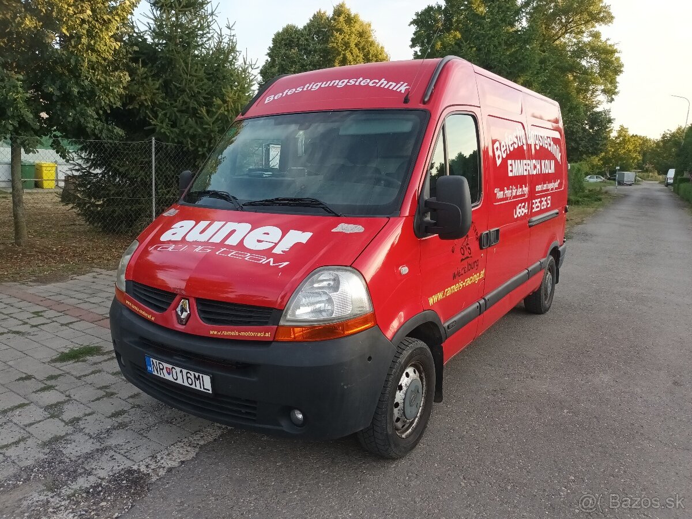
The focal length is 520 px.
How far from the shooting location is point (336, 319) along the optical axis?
2.60m

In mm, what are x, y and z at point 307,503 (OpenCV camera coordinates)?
(-205, 1282, 2760)

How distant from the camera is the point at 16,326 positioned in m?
5.34

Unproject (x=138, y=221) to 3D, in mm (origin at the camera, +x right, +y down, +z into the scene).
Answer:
(-4022, -744, 10180)

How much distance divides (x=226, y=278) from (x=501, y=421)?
7.32ft

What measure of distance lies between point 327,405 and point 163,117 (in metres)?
8.17

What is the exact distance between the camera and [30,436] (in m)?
3.32

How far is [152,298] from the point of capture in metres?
3.03

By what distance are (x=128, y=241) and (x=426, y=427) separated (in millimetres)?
8290

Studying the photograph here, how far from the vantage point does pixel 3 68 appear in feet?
23.2

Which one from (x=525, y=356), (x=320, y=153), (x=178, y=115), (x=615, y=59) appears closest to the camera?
(x=320, y=153)

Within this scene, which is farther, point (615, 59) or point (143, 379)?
point (615, 59)

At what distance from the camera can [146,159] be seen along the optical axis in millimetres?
9680

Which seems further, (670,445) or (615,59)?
(615,59)

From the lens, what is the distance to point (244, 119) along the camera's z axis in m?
4.12

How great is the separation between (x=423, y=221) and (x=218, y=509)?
191 cm

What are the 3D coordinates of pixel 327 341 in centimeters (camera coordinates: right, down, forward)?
(-9, 40, 258)

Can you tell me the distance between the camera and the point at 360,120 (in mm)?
3445

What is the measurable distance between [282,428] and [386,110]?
2067 millimetres

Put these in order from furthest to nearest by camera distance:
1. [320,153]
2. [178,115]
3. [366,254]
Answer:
[178,115] > [320,153] > [366,254]

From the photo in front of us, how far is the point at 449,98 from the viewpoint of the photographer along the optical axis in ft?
11.5

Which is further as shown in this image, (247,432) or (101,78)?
(101,78)

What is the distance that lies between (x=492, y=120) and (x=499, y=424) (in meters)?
2.33
